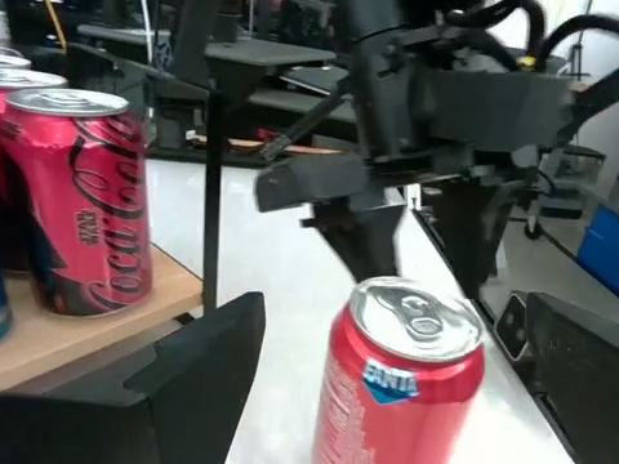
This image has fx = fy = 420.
Going straight to the red can @ x=406, y=356 from the Coca-Cola can @ x=71, y=129, does the wrist move toward the image's right or left side?
A: left
B: right
Answer:
B
If the Coca-Cola can @ x=71, y=129 and the red can @ x=406, y=356 swapped places, on which side of the Coca-Cola can @ x=71, y=129 would the red can @ x=406, y=356 then be in the image, right or left?
A: right
B: left
Answer:
B
Using the usual image convention with the origin at the top-left corner, which has a greater row index: the red can @ x=406, y=356 or the Coca-Cola can @ x=71, y=129?
A: the red can
B: the Coca-Cola can
Answer:
A
